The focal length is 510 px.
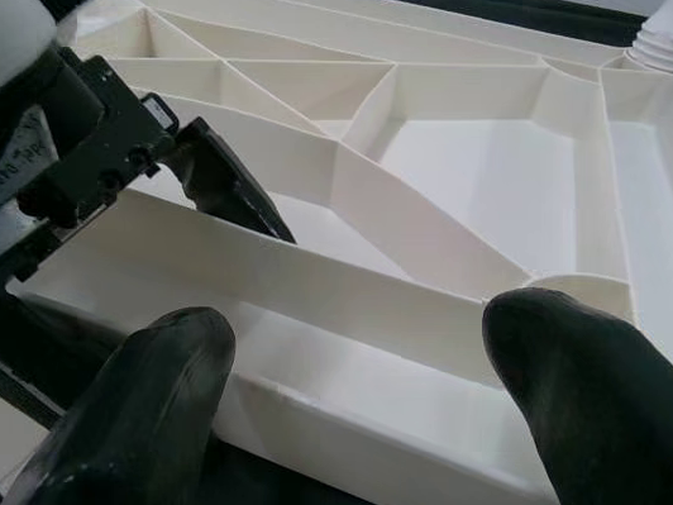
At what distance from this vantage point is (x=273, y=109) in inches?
9.30

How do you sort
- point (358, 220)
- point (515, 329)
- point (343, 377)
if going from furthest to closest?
point (358, 220), point (343, 377), point (515, 329)

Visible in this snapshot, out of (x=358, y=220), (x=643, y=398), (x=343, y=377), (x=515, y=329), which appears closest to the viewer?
(x=643, y=398)

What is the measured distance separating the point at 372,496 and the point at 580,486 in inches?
3.19

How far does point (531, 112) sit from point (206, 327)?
26.6 cm

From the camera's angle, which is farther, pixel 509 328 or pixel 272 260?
pixel 272 260

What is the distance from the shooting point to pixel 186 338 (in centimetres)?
7.9

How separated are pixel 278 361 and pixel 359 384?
2.4 centimetres

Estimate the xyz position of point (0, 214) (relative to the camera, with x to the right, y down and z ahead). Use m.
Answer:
(-0.069, -0.008, 0.103)

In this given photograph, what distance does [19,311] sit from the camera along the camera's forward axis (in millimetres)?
114

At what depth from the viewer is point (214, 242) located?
0.514 ft

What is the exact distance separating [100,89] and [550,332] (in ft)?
0.356

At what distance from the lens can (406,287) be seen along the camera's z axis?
0.473 ft

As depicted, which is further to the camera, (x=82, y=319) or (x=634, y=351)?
(x=82, y=319)

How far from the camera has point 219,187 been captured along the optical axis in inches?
6.54

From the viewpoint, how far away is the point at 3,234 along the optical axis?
4.12 inches

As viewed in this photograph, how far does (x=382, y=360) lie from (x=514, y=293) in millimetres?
60

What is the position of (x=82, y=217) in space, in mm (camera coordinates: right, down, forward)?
(-57, -8, 113)

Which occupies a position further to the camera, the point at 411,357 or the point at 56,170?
the point at 411,357

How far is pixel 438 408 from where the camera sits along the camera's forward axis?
13.3cm

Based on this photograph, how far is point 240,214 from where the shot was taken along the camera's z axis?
0.168m

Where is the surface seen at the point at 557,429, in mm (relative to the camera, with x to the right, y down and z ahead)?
(33, 27, 78)

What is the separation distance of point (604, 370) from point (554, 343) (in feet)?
0.037
